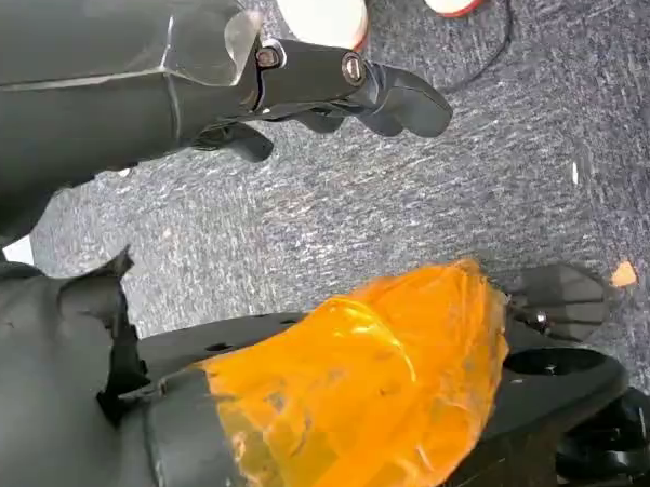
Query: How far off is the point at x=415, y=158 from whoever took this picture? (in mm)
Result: About 618 mm.
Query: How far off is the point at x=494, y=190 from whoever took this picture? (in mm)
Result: About 567 mm.
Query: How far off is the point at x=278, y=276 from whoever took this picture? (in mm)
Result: About 756 mm.
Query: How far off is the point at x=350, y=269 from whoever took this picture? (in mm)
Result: About 683 mm.
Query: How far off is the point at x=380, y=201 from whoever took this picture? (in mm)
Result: About 652 mm.
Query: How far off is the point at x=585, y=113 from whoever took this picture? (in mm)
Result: About 507 mm.
